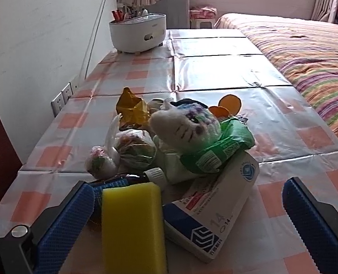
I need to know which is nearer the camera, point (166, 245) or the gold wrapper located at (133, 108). point (166, 245)
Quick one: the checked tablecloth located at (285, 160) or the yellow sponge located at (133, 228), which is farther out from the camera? the checked tablecloth
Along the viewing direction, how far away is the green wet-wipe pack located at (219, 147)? 9.5 inches
